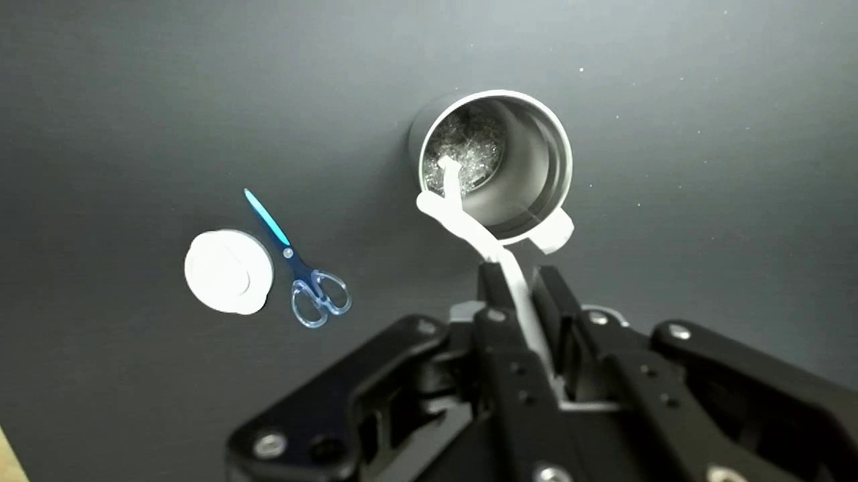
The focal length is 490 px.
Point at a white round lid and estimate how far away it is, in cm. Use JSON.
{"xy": [228, 260], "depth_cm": 49.5}
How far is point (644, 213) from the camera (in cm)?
51.7
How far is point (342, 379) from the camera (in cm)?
10.0
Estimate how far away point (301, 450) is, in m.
0.082
